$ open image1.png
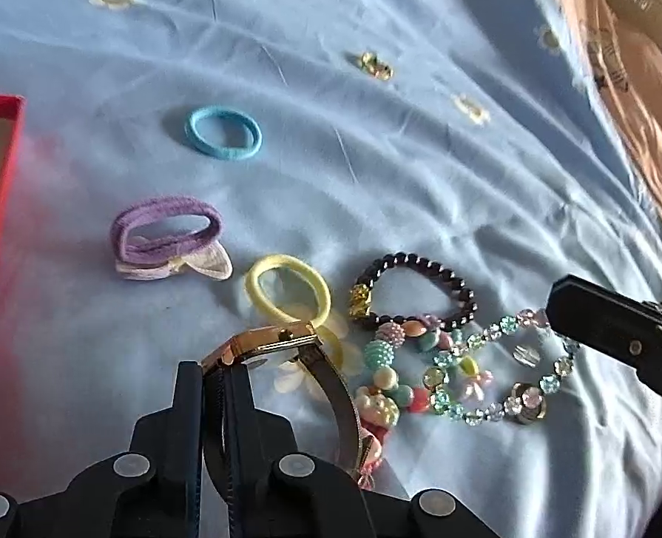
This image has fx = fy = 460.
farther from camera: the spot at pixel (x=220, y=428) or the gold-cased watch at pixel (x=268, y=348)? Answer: The gold-cased watch at pixel (x=268, y=348), it's more distant.
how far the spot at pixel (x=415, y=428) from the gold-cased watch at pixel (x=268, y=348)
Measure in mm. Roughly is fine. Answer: Around 89 mm.
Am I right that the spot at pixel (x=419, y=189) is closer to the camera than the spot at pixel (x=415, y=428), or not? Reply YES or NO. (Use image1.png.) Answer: NO
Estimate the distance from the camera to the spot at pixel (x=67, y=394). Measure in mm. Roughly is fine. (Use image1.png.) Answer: Approximately 137 mm.
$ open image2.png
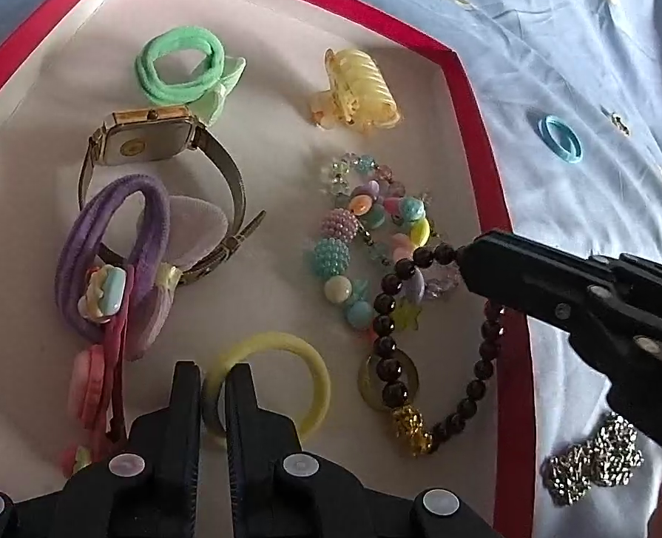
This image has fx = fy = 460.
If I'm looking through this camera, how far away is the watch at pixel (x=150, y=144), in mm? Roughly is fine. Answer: Close to 146 mm.
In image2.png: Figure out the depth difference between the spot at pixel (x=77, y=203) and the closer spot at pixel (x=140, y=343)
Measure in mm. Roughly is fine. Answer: 25 mm farther.
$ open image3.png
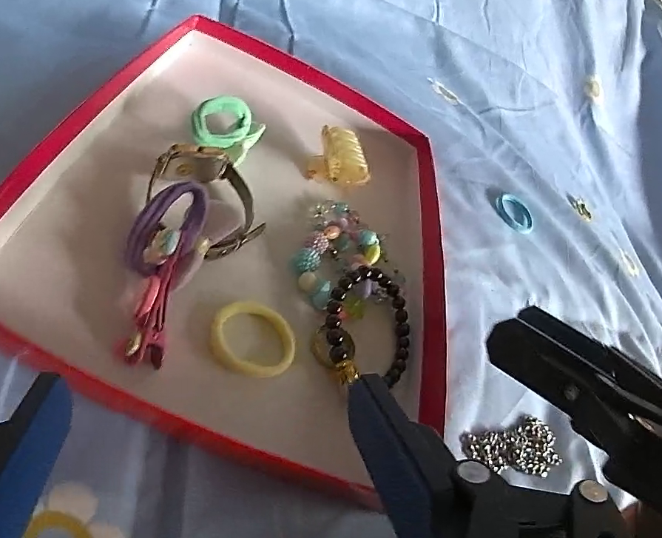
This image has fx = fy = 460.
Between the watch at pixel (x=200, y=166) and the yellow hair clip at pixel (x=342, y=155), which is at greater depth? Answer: The yellow hair clip is deeper.
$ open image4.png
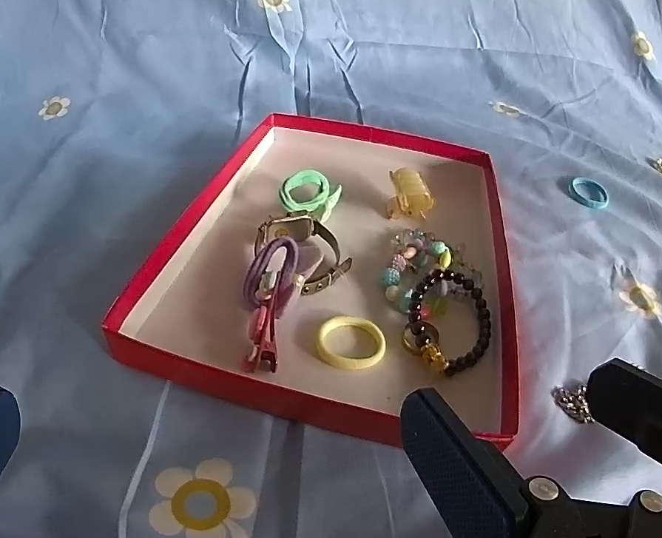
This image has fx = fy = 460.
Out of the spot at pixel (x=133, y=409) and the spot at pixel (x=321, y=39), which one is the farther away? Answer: The spot at pixel (x=321, y=39) is the farther one.
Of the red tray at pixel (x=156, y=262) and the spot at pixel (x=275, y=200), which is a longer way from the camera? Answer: The spot at pixel (x=275, y=200) is further away.
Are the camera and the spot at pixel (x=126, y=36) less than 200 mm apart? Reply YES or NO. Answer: NO
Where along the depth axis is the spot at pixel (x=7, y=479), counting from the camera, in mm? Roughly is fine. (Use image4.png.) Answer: I'd estimate 178 mm.
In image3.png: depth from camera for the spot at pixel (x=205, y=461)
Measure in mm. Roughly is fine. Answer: Estimated at 156 mm.
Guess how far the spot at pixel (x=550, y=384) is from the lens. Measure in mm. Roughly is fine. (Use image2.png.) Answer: Looks like 188 mm.
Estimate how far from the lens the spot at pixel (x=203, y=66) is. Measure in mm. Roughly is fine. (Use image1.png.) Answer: About 267 mm.
